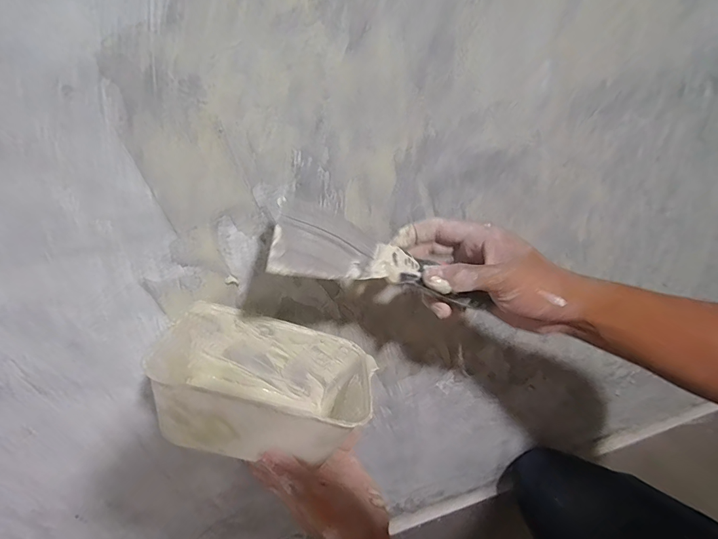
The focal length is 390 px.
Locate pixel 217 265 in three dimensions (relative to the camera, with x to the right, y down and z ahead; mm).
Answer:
(-131, -3, 359)

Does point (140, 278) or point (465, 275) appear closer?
point (465, 275)

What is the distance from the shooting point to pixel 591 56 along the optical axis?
0.363 meters

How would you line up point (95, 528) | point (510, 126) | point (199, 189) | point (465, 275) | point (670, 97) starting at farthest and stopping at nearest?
1. point (95, 528)
2. point (670, 97)
3. point (510, 126)
4. point (199, 189)
5. point (465, 275)

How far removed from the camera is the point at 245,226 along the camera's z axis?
349 mm

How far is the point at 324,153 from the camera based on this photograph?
33.7cm

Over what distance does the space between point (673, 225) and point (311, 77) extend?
0.506 meters

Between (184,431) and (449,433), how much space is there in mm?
424

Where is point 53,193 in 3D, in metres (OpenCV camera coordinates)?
(-0.231, -0.058, 0.293)

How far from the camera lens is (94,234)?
0.315m

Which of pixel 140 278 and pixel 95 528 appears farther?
pixel 95 528

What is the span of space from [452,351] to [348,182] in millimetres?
276

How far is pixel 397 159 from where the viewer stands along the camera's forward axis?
356 mm

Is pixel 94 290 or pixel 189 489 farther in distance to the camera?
pixel 189 489

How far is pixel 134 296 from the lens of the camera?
351mm

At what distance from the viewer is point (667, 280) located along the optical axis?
563mm

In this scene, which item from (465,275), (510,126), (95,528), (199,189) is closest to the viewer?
(465,275)

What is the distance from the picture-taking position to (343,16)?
0.951 feet

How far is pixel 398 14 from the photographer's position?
0.980 feet

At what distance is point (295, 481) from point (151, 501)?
31.3 cm

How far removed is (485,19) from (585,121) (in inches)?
6.16

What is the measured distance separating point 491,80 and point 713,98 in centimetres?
29.2

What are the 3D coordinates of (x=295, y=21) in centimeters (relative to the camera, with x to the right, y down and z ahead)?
(-4.7, -18.1, 28.2)
